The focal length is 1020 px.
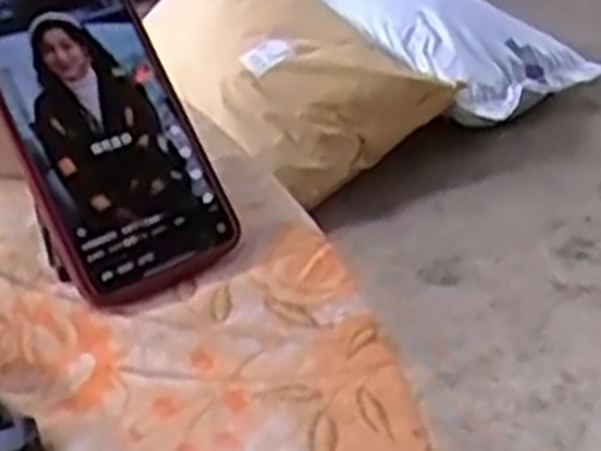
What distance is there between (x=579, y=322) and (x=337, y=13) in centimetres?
62.1

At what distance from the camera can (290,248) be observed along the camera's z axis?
1.548ft

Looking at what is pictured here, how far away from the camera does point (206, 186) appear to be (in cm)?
46.4

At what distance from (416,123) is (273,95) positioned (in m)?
0.230

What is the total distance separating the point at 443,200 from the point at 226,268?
3.808 feet

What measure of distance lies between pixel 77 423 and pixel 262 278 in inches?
4.04

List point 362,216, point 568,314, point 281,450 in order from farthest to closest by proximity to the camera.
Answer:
1. point 362,216
2. point 568,314
3. point 281,450

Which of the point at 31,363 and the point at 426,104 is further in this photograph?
the point at 426,104

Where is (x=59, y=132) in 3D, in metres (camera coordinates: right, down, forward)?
(-0.103, -0.040, 0.447)

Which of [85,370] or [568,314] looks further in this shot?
[568,314]

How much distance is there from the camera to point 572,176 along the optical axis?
1.629 metres

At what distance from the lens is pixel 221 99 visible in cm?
154.6

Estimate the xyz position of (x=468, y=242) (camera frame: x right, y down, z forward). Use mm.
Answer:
(256, 27, 1543)

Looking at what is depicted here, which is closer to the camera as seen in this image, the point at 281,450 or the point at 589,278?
the point at 281,450

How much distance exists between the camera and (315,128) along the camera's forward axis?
1.527m

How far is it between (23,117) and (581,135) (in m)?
1.363

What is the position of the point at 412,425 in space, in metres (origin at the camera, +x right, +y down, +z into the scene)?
(0.043, 0.075, 0.390)

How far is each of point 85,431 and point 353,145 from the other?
3.878ft

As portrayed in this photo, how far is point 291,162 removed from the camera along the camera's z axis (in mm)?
1542

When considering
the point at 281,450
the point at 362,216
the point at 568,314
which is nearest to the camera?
the point at 281,450

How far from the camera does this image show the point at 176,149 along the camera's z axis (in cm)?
46.4

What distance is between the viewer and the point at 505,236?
154.9 centimetres

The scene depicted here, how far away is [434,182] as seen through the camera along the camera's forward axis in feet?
5.391
